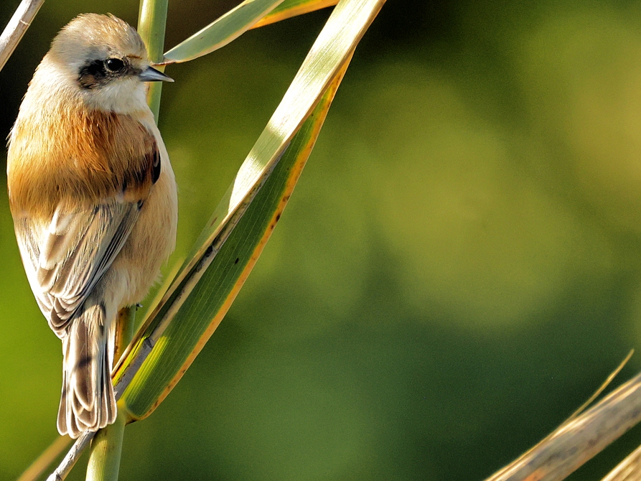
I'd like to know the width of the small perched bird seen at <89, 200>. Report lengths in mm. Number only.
42
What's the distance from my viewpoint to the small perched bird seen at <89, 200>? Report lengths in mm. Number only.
262
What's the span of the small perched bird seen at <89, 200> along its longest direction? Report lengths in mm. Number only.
103
